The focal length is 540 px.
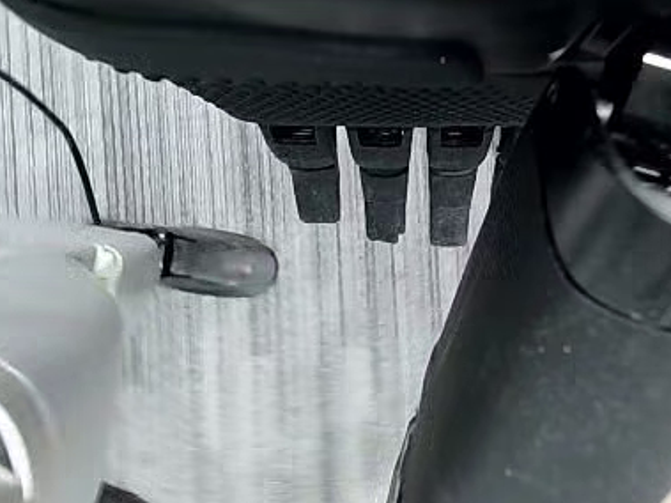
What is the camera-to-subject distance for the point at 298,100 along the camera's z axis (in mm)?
90

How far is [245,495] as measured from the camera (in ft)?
1.952

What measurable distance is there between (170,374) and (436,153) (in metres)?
0.504

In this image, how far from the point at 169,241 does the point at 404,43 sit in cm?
51.5

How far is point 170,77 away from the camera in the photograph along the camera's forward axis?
75 mm

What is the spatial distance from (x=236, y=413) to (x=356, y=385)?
0.124 m

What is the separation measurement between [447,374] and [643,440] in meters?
0.025

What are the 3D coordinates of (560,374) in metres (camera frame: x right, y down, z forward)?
(0.025, 0.014, 0.058)

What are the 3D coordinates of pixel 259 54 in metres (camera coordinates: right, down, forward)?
(-0.009, -0.024, 0.066)

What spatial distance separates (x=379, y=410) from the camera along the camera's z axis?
1.962 feet

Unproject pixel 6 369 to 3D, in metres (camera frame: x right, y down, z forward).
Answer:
(-0.112, 0.040, 0.214)

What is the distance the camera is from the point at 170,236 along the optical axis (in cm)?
55.1

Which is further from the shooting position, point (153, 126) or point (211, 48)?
point (153, 126)

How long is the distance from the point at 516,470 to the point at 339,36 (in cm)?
5.7

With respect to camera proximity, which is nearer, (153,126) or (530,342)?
(530,342)

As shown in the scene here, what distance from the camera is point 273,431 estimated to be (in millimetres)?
592

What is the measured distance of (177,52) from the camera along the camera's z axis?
0.067 metres

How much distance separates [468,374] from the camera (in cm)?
6.7

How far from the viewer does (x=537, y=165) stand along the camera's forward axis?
57 millimetres

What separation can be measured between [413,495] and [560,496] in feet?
0.074
